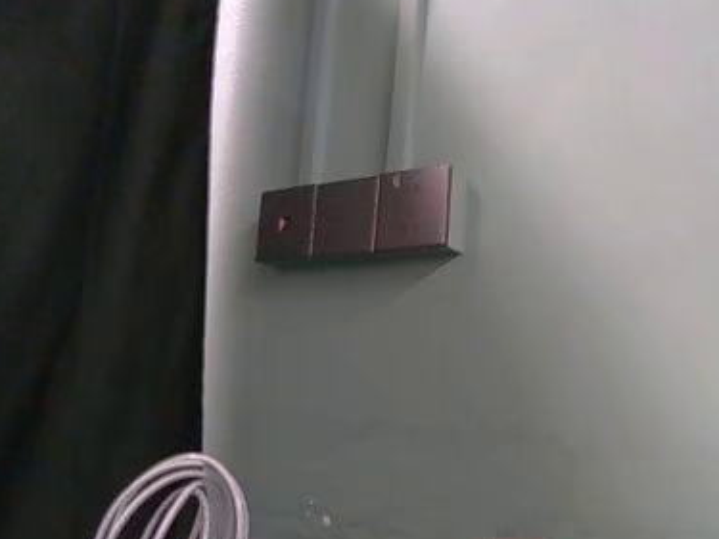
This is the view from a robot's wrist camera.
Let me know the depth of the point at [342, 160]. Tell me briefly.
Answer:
Estimated at 93.6 cm.
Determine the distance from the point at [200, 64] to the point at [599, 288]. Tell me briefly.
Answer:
~59.7 cm
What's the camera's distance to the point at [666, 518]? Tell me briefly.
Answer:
Looks like 61.8 cm.
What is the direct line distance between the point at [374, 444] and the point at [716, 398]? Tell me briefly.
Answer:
About 35.9 cm, straight-line.
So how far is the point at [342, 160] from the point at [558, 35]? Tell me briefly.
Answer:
Close to 29.5 cm.
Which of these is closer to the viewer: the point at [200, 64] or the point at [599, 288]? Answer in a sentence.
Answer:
The point at [599, 288] is in front.
